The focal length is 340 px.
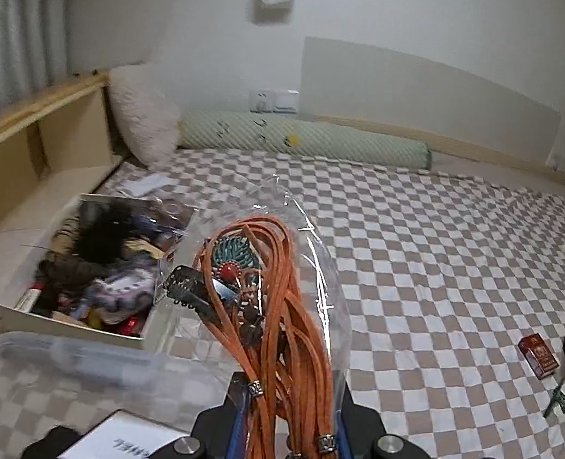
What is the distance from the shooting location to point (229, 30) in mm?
986

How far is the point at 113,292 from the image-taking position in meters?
0.365

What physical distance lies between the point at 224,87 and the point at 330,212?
2.088ft

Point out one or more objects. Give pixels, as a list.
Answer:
- clear bin [81, 359]
- bagged orange cord [283, 359]

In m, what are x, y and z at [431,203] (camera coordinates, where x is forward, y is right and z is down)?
(0.903, 0.428, -0.088)

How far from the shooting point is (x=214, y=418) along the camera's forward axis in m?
0.081

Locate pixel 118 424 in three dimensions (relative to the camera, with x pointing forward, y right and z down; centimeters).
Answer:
(21.5, -13.7, 15.2)

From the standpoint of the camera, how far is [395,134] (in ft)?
3.838

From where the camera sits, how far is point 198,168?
949 mm

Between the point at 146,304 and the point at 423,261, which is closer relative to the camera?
the point at 146,304

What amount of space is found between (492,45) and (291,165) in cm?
91.1

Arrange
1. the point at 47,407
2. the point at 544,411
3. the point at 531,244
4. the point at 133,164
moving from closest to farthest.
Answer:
1. the point at 47,407
2. the point at 544,411
3. the point at 531,244
4. the point at 133,164

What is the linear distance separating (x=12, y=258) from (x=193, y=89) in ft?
2.709

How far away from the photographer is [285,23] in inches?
38.40

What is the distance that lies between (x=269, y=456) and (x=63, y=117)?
1032mm

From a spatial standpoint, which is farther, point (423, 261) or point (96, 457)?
point (423, 261)

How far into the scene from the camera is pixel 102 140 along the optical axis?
84.7 cm

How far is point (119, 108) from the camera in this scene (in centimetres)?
81.3
